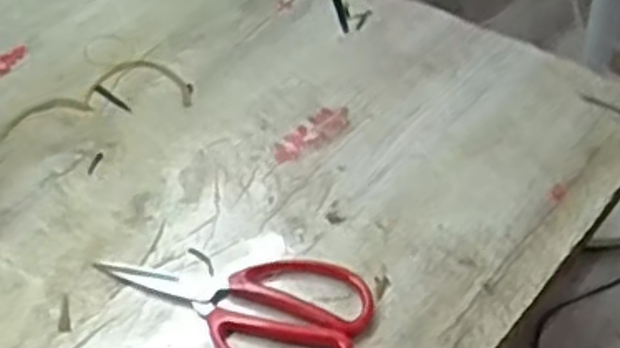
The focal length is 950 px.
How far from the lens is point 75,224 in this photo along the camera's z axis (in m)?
0.696

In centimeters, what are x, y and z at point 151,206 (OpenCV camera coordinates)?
(-11.8, 2.4, 70.3)

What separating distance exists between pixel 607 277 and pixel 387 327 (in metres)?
0.823

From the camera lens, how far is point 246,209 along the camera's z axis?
2.281 feet

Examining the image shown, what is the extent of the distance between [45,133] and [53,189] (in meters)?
0.066

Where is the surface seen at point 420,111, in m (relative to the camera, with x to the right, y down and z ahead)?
(0.087, -0.049, 0.762)

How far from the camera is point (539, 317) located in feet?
4.091

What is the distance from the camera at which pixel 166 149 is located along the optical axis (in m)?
0.745

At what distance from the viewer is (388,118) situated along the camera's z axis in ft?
2.484

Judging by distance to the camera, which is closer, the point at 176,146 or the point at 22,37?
the point at 176,146

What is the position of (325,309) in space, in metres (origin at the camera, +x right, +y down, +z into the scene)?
(0.010, 0.088, 0.615)

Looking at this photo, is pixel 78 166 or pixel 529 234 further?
pixel 78 166

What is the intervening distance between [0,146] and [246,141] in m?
0.200

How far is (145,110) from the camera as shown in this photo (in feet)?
2.563

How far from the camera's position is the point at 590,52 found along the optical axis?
1.358 metres

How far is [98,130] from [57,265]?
144 mm

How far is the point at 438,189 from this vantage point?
2.309ft

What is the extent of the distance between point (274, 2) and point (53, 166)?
0.264 metres

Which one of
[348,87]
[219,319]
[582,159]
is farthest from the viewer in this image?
[348,87]

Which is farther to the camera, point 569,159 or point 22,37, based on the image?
point 22,37

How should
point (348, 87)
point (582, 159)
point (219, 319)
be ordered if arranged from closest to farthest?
point (219, 319), point (582, 159), point (348, 87)

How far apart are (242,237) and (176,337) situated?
0.095 metres

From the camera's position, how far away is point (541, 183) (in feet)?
2.278
